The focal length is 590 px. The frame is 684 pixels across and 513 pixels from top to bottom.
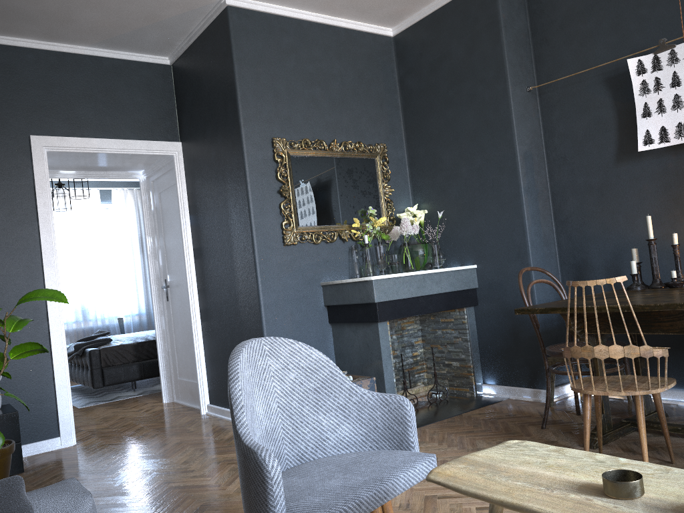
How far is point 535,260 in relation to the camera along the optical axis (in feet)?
13.3

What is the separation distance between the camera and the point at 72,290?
28.3 ft

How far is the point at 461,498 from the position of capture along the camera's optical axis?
2.48 meters

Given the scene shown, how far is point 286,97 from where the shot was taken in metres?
4.30

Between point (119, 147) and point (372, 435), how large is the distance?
3.63m

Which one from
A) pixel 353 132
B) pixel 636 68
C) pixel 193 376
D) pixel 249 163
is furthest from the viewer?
pixel 193 376

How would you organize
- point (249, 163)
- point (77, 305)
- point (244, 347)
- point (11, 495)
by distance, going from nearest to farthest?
point (11, 495) → point (244, 347) → point (249, 163) → point (77, 305)

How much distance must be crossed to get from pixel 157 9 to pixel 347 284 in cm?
234

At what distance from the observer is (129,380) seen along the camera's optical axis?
6267 mm

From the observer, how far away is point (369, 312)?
3.94 m

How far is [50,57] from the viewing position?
4472 millimetres

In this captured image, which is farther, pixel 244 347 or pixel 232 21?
pixel 232 21

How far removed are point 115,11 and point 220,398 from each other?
295 cm

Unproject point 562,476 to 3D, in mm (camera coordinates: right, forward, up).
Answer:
(415, 1114, -396)

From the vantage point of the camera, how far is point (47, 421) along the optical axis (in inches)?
167

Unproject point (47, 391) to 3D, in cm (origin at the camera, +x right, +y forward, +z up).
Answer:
(-212, 426, -90)

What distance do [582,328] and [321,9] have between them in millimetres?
2995

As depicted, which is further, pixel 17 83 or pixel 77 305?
pixel 77 305

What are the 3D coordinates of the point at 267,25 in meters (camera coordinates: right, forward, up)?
(-0.54, 4.27, 1.74)

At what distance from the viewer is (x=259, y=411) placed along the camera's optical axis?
176 cm

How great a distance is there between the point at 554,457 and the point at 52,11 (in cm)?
424

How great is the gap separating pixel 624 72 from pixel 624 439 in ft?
7.32

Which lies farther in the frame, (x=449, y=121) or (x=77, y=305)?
(x=77, y=305)
